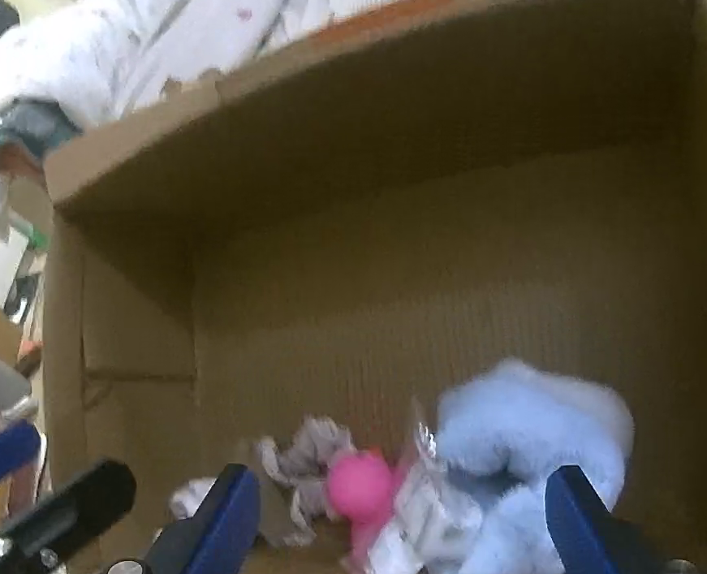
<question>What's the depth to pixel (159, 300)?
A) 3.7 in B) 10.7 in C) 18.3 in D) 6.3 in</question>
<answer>B</answer>
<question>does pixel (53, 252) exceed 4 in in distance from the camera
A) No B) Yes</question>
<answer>B</answer>
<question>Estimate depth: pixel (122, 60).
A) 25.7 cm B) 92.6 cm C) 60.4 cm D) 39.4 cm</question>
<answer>C</answer>
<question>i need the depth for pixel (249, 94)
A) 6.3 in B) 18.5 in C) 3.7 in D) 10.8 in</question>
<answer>A</answer>
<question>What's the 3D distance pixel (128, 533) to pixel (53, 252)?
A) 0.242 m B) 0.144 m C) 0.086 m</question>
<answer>B</answer>
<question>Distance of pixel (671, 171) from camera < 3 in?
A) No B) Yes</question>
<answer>A</answer>
